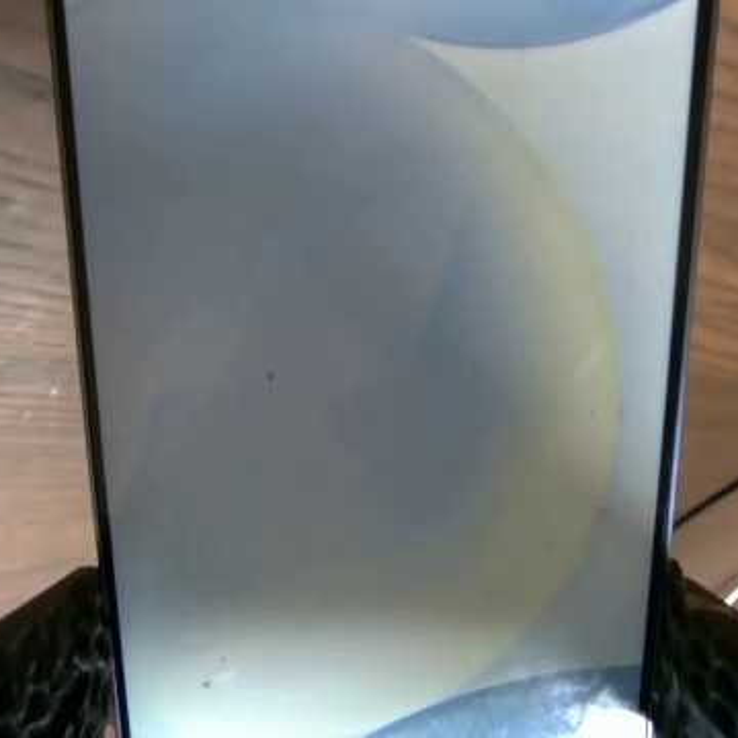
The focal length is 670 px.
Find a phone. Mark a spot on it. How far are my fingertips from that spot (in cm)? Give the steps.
Where the fingertips would meet: at (388, 606), depth: about 9.5 cm
Phone: at (382, 177), depth: about 7.6 cm
Forward = object depth - fingertip depth = 7.6 - 9.5 = -1.9 cm
Right of the fingertips: about -0.1 cm
Down from the fingertips: about -5.6 cm
Distance = sqrt(forward^2 + right^2 + down^2) = sqrt((-1.9)^2 + (-0.1)^2 + (-5.6)^2) = 5.9 cm
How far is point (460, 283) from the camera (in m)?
0.079
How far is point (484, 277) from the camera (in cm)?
7.9
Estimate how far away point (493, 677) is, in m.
0.088
